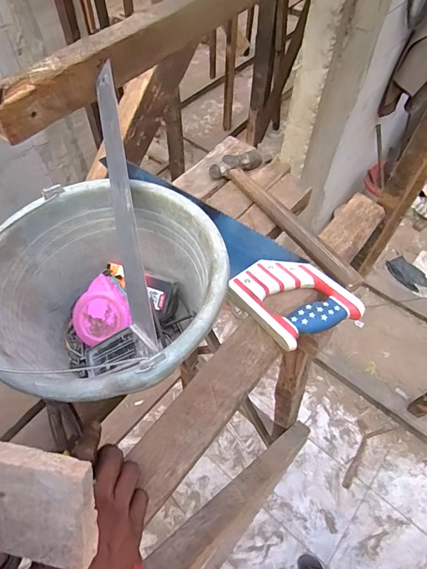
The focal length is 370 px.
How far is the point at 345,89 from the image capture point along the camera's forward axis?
1.356 metres

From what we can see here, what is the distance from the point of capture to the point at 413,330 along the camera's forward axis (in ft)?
6.933

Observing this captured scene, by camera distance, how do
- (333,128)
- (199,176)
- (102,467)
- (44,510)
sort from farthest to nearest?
(333,128), (199,176), (102,467), (44,510)

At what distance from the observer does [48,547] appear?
220 mm

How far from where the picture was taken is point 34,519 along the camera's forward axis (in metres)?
0.218

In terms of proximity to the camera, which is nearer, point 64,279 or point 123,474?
point 123,474

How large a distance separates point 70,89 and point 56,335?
0.965 feet

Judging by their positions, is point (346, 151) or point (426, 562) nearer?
point (426, 562)

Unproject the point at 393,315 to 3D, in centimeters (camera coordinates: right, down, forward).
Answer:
(105.1, 18.0, 215.3)

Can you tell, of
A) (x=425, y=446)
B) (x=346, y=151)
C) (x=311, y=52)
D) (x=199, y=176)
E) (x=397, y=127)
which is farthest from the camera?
(x=397, y=127)

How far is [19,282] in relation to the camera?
15.67 inches

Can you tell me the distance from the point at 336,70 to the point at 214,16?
787 millimetres

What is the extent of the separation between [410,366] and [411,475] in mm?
550

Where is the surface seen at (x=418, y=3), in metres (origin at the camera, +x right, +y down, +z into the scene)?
(0.816, -1.118, 1.467)

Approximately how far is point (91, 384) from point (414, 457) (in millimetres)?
1956

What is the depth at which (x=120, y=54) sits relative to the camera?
463 mm

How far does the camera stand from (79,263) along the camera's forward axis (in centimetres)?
46.3

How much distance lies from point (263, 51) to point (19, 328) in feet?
6.110

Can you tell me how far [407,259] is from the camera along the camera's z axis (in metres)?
2.373

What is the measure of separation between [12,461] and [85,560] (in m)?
0.075

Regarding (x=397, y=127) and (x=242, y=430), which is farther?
(x=397, y=127)

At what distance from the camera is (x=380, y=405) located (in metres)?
1.866

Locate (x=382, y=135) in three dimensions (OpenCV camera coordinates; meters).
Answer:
(0.991, -0.877, 2.164)
